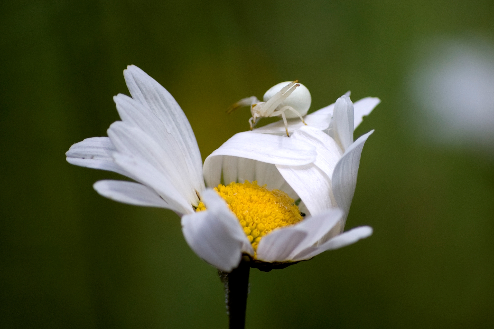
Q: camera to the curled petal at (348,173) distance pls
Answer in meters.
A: Approximately 0.060 meters.
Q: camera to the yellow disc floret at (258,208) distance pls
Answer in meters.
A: Approximately 0.064 meters.
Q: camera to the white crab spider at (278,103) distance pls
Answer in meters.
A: Approximately 0.074 meters.
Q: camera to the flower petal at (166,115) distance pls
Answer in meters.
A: Approximately 0.068 meters.
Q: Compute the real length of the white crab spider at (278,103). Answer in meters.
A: Roughly 0.012 meters at its longest.
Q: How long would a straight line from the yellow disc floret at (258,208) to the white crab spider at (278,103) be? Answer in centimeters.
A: My estimate is 1.7 centimeters.
